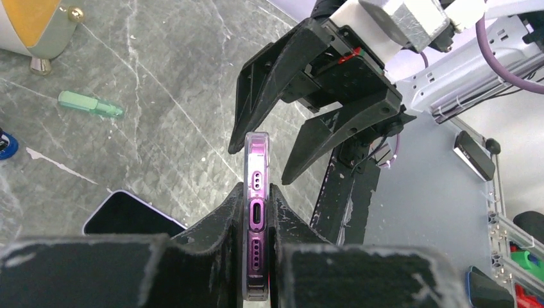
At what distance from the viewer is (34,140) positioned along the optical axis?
377 millimetres

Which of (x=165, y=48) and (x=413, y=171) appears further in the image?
(x=413, y=171)

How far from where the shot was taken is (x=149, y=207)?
0.396m

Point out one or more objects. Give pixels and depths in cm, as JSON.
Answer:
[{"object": "cased phone", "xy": [257, 154], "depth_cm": 12.2}]

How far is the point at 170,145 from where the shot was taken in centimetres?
45.6

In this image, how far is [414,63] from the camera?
2.520 ft

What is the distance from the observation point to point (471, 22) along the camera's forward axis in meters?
0.162

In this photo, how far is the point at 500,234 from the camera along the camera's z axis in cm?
74.7

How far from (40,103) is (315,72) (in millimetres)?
407

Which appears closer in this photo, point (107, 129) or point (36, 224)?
point (36, 224)

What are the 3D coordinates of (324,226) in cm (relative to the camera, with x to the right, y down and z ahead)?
(10.0, 13.3, 51.7)

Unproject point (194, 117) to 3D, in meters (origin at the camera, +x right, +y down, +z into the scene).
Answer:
(-0.137, -0.069, 0.496)

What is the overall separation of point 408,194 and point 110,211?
24.06 inches

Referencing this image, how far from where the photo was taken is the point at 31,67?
396 mm

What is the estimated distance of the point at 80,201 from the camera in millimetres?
372

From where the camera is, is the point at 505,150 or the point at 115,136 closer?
the point at 115,136

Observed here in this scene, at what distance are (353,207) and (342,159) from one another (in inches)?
4.08

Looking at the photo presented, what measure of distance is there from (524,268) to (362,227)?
56.0 centimetres
